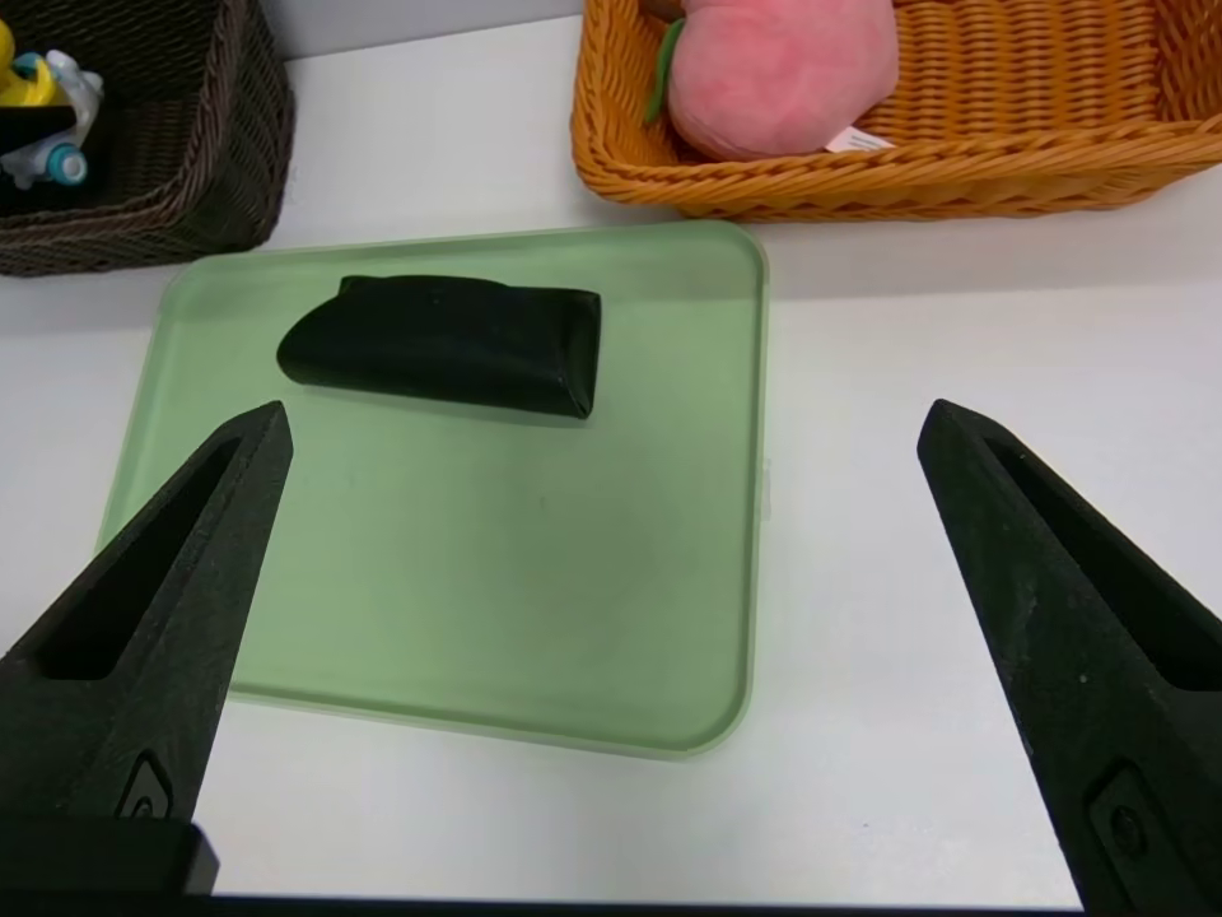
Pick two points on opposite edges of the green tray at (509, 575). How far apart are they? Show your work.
True size ~ 27.2 cm
Edge pixels: (419, 721), (446, 240)
Size in pixels = sqrt((446 - 419)**2 + (721 - 240)**2) = 482 px
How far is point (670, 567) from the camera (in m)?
0.396
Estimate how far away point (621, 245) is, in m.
0.458
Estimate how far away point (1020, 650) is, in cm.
8.7
